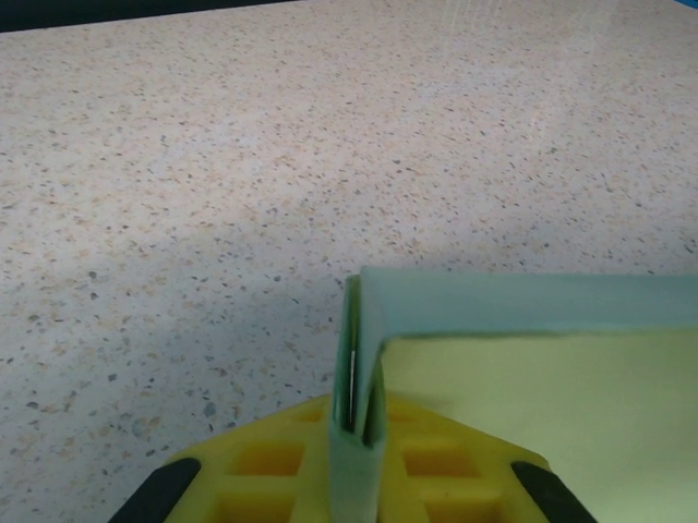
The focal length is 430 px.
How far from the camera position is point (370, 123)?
27.9cm

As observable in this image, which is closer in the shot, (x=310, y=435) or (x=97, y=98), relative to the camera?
(x=310, y=435)

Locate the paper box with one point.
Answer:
(365, 371)

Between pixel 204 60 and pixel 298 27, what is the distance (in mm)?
98

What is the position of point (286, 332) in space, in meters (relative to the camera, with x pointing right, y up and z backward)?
(-0.026, -0.029, -0.173)

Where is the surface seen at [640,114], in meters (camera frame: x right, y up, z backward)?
(0.222, 0.111, -0.320)

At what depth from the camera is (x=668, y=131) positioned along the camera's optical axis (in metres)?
0.307

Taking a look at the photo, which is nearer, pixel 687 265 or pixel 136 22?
pixel 687 265

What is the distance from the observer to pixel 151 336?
0.167 metres

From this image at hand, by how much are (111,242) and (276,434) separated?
16.3 centimetres

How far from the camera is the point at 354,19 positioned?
0.391 m

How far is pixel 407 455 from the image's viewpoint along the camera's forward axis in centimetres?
6.8

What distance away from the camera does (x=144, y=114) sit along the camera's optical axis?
26.4 centimetres

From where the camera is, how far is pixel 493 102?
31.2 cm

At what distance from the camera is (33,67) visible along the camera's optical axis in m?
0.290

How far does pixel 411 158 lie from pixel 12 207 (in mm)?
212

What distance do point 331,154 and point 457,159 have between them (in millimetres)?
78

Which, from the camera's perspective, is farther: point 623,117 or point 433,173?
point 623,117
